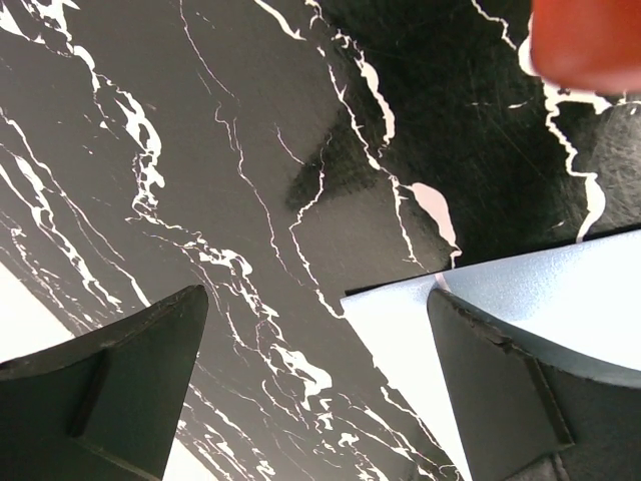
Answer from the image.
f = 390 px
please estimate depth for the surface at (x=551, y=106)
Use cm.
10.0 cm
please estimate depth for the surface at (x=546, y=244)
Use cm.
12.2 cm
please estimate depth for the surface at (x=293, y=378)
Use cm.
23.1 cm
please estimate depth for the surface at (x=178, y=163)
Use cm.
16.8 cm
